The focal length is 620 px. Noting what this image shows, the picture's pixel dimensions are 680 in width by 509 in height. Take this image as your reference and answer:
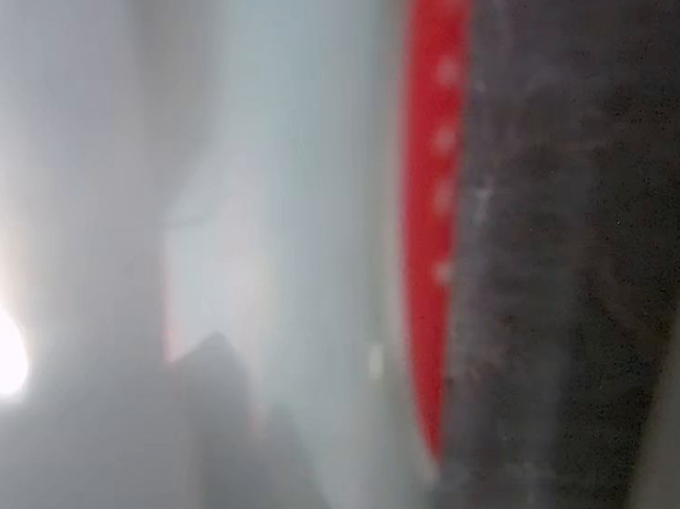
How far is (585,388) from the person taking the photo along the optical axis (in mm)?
95

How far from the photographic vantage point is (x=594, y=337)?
0.299ft

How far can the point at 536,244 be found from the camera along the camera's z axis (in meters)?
0.084

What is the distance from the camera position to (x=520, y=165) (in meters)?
0.080

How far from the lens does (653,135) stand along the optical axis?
0.081m

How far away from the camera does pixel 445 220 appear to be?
0.080 meters

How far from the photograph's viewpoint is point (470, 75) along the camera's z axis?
74 millimetres

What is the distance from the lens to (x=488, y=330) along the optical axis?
0.088 m

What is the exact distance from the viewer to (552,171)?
0.081 m
